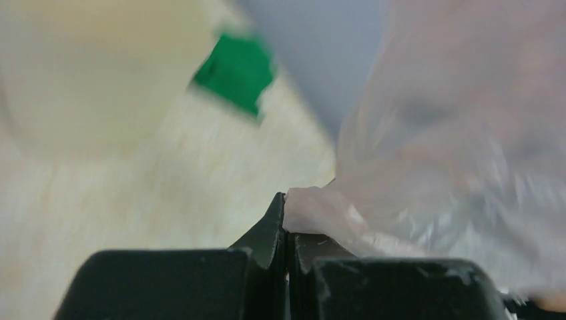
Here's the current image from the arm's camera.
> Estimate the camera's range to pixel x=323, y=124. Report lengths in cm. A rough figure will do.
Close to 81 cm.
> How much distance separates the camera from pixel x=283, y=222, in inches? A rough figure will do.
4 in from the camera.
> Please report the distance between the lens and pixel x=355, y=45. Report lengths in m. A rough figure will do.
0.79 m, roughly.
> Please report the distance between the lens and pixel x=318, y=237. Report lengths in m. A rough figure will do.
Maybe 0.09 m.
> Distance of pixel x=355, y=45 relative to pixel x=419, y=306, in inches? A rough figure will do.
Approximately 33 in.
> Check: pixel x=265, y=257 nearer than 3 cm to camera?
nope
